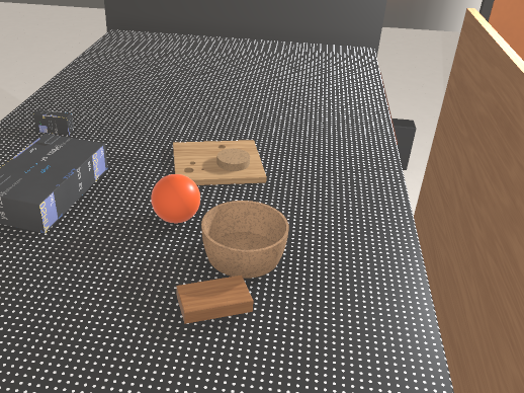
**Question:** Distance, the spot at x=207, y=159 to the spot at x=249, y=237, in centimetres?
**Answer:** about 20.7 centimetres

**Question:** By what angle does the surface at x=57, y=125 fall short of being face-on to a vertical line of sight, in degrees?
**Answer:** about 90°

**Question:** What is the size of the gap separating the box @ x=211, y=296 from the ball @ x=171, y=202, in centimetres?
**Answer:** about 12.1 centimetres

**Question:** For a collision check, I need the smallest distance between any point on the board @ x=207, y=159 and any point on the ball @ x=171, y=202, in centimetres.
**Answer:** about 5.7 centimetres

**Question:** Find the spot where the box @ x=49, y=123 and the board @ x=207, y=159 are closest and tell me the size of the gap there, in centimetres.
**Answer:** about 19.2 centimetres

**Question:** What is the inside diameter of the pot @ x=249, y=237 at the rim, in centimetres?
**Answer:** about 10.1 centimetres

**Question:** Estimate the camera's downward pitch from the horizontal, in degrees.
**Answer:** about 32°

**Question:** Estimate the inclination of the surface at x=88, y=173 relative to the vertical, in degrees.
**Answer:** about 0°

